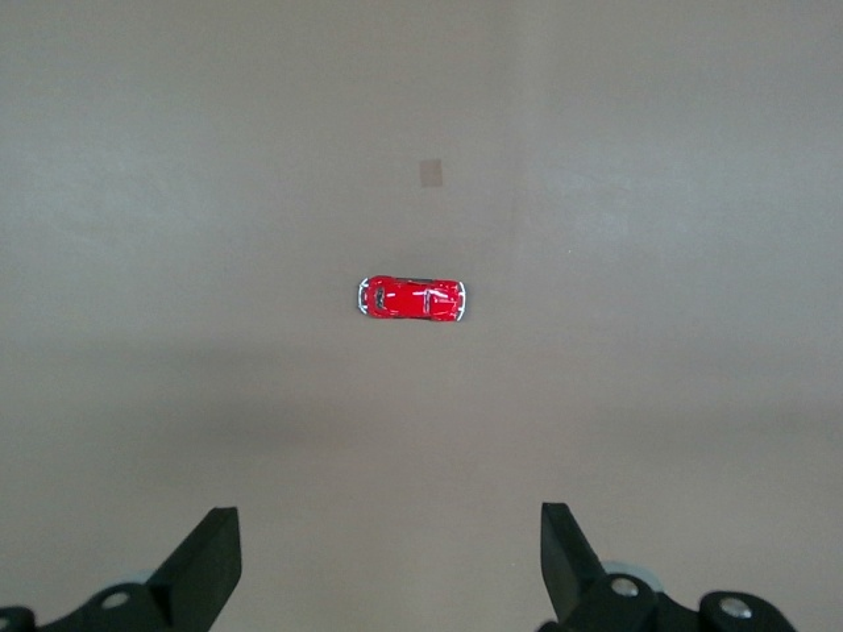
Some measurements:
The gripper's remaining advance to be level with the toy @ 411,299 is 16 in.
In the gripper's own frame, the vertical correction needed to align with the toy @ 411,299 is 2 in up.
